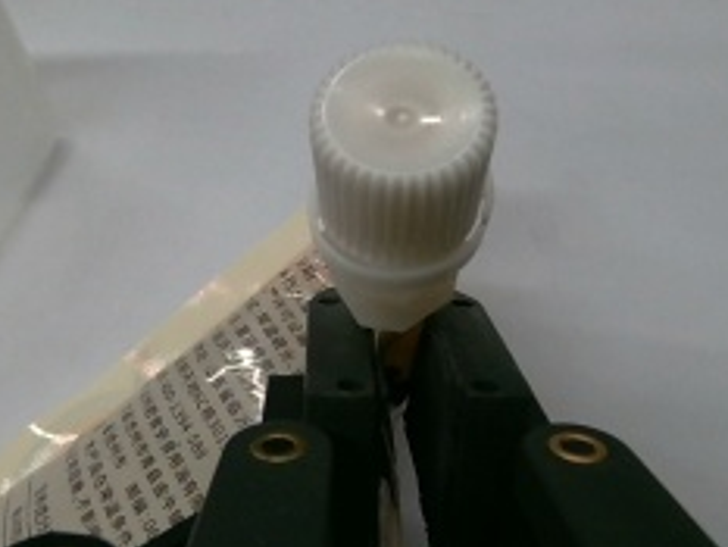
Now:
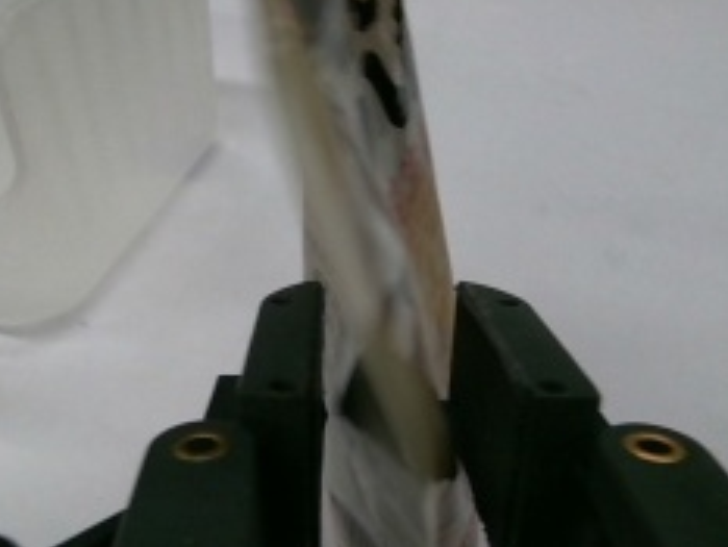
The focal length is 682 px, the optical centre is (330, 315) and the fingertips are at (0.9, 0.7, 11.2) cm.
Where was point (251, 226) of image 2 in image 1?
[103, 254]
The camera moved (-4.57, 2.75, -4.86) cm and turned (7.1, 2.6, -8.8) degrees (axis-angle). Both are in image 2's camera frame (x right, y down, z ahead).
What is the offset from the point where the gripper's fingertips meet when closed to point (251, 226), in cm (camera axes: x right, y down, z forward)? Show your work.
In image 1: (103, 254)
Lens distortion: small
With the camera's turn undone = (103, 254) rotated by (-7.1, -2.6, 8.8) degrees = (75, 301)
Shift in x = 75 − 251 = -176 px
Pixels from centre = 75 − 330 = -255 px
Depth = (focal length × move right − pixels from centre × move ahead) ÷ shift = (682 × (-4.57) − (-255) × (-4.86)) ÷ (-176) = (-3116.74 − 1239.3) ÷ (-176) = -4356.04 ÷ (-176) = 24.8 cm
Right of the camera = (x − centre x) × depth ÷ focal length = (251 − 330) × 24.8 ÷ 682 = -2.9 cm
Down from the camera = (y − centre y) × depth ÷ focal length = (226 − 315) × 24.8 ÷ 682 = -3.2 cm
Offset = (right, down, depth) − fingertips = (-2.9, -3.2, 24.8) − (0.9, 0.7, 11.2) = (-3.8, -3.9, 13.6) cm
Between the fingers? no
